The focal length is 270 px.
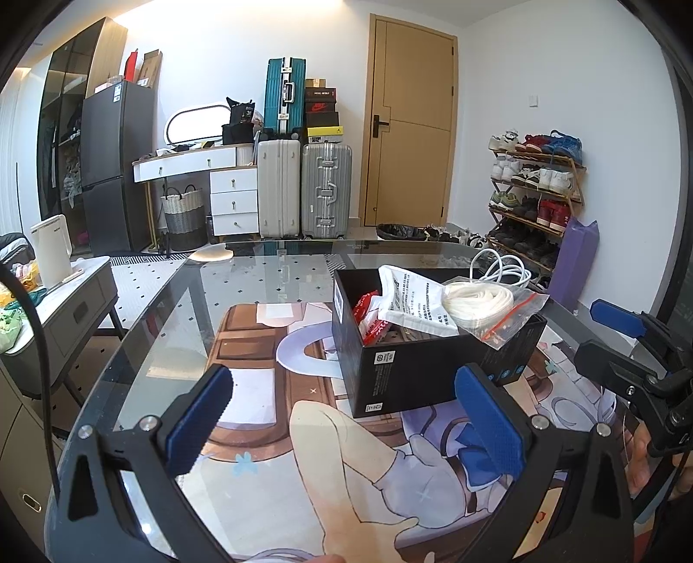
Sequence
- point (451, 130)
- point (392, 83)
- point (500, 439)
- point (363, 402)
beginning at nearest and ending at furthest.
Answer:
point (500, 439)
point (363, 402)
point (392, 83)
point (451, 130)

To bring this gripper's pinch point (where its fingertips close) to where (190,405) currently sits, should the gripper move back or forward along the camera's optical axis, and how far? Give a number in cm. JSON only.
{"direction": "back", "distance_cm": 6.0}

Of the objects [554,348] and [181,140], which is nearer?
[554,348]

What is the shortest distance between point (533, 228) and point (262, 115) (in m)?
2.050

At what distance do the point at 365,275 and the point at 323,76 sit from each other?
2.276m

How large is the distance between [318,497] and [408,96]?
2633 millimetres

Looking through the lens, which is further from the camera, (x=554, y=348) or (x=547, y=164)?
(x=547, y=164)

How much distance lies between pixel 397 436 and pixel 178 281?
393mm

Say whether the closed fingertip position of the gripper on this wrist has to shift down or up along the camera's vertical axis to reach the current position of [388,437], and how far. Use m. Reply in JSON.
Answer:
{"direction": "down", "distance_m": 0.075}

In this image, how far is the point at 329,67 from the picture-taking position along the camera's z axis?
1662 millimetres

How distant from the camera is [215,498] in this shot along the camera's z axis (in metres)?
0.112

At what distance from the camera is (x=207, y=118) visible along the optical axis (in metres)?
1.607

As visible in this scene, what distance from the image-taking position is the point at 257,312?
1.017ft

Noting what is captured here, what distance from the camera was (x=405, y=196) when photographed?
2.379 m

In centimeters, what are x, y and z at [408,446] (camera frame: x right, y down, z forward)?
(4.6, 11.4, 16.4)

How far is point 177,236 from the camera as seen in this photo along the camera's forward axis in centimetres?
167.1

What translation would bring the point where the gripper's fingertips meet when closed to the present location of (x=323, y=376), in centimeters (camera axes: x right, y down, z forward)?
(-1.9, 4.4, 9.5)

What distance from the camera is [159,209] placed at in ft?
5.686

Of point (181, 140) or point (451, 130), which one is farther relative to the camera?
point (451, 130)

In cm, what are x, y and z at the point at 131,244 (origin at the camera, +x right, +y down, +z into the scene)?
(-166.5, -34.3, 156.8)

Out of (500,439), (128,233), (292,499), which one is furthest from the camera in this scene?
(128,233)

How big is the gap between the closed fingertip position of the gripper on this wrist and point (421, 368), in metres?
0.070

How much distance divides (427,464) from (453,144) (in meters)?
2.743

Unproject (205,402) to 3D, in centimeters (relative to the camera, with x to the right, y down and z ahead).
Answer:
(-4.9, 4.0, 7.9)

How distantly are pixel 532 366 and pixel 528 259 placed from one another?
4.713 ft

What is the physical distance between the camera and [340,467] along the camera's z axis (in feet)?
0.487

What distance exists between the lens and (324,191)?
173.9cm
